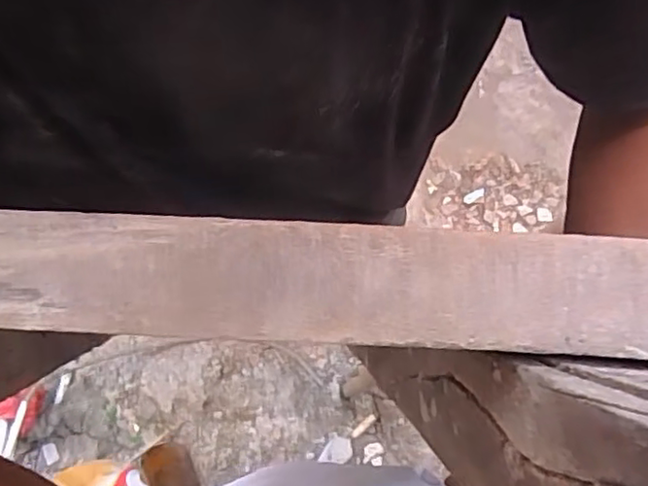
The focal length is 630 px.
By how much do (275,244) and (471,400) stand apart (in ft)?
0.398

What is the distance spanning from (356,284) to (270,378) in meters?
2.162

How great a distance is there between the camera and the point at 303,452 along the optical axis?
7.184 feet

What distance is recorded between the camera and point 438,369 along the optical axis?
33.0cm

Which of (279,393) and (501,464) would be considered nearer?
(501,464)

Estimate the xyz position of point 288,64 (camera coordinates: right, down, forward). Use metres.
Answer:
(-0.014, -0.066, 0.232)

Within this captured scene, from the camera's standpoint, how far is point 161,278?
0.201 m

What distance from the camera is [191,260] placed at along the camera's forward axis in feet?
0.664

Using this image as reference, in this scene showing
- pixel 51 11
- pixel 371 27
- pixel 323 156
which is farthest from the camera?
pixel 323 156

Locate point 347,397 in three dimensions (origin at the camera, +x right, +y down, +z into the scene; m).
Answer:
(0.074, 0.564, 2.357)

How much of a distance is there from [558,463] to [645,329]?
60mm

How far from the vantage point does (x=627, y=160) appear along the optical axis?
1.156ft

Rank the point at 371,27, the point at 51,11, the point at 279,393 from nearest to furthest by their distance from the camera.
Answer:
1. the point at 51,11
2. the point at 371,27
3. the point at 279,393

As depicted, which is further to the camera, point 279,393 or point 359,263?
point 279,393

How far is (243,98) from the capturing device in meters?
0.240

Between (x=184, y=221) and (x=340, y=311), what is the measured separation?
59 mm

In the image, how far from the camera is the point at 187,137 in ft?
0.825

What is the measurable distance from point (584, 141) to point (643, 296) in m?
0.201

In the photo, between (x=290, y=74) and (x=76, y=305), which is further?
(x=290, y=74)

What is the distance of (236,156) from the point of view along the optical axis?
27.9 centimetres

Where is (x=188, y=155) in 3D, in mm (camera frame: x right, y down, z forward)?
(-59, -38, 266)

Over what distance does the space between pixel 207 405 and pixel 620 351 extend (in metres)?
2.103

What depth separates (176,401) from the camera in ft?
7.113
